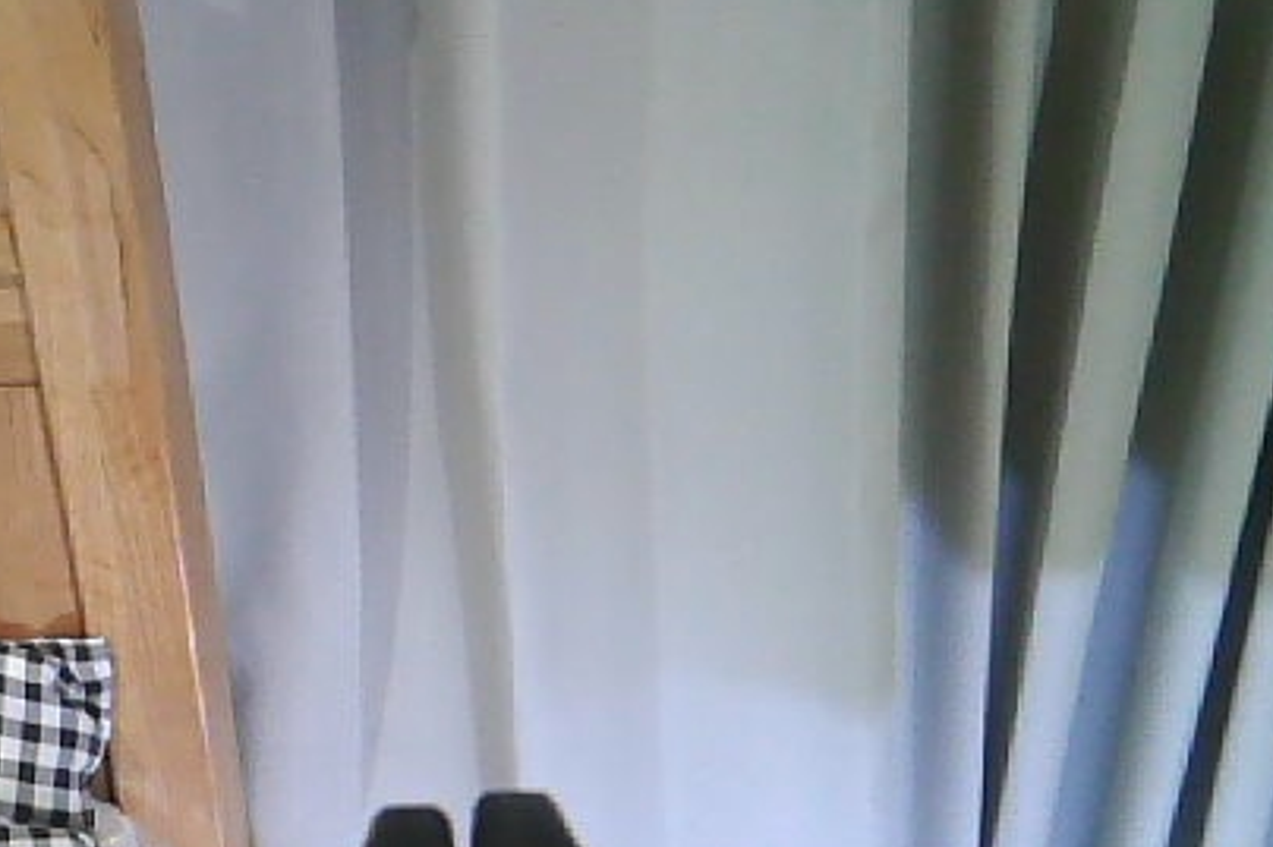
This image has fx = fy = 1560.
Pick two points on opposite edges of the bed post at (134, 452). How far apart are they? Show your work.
Real size ~ 7.3 cm
Endpoints: (59, 464), (196, 444)
Size in the image = sqrt((196 - 59)**2 + (464 - 444)**2) = 138 px
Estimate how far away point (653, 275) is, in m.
0.877
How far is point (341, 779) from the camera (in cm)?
99.0
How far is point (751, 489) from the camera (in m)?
0.910
